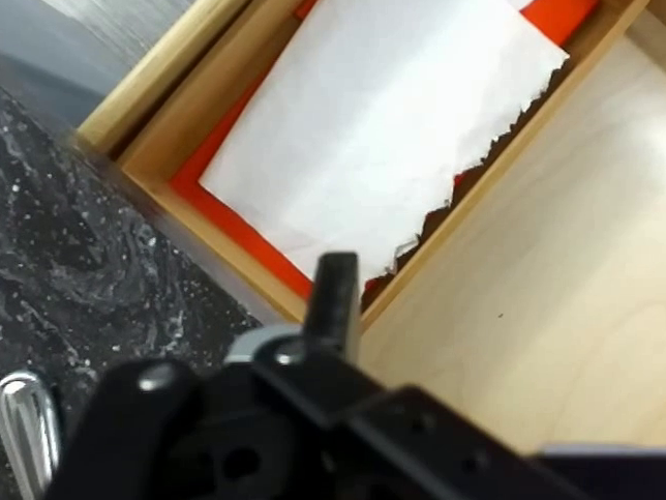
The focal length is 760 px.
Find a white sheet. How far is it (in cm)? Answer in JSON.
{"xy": [413, 67], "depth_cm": 42.9}
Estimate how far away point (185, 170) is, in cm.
43.2
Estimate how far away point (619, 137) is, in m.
0.45
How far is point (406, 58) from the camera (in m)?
0.43
